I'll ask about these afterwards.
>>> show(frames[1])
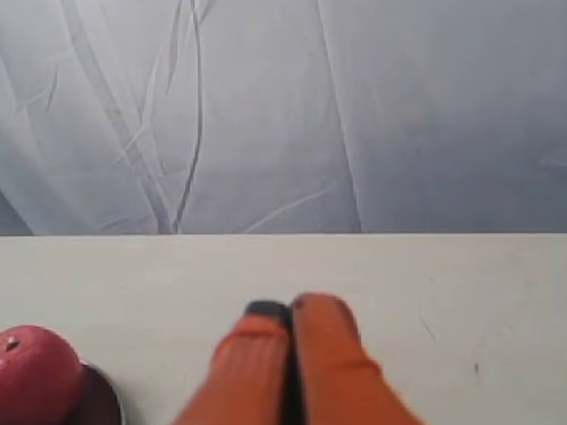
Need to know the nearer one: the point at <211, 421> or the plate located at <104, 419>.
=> point at <211, 421>
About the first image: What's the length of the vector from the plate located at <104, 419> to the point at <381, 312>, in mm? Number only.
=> 228
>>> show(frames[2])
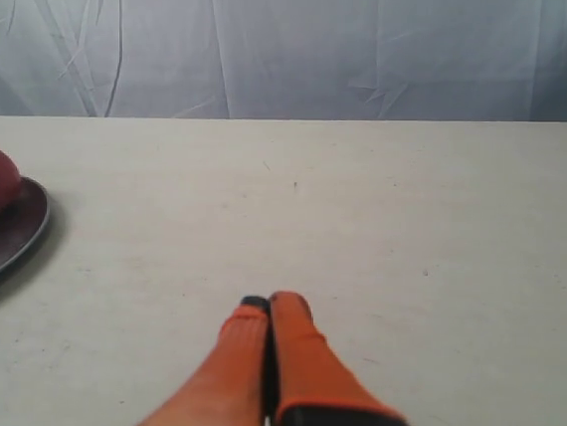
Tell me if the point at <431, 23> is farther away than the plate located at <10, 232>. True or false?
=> true
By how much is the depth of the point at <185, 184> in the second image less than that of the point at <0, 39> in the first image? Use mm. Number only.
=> 428
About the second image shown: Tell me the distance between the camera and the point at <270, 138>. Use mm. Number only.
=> 635
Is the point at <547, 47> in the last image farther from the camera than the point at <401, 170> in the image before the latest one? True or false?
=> false
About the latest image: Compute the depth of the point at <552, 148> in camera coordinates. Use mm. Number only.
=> 564
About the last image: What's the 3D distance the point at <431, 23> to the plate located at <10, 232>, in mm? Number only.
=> 600
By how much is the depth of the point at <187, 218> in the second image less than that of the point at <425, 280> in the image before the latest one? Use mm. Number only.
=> 180
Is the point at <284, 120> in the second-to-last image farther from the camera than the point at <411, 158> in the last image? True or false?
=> true
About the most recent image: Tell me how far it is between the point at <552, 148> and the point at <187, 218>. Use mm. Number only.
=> 414
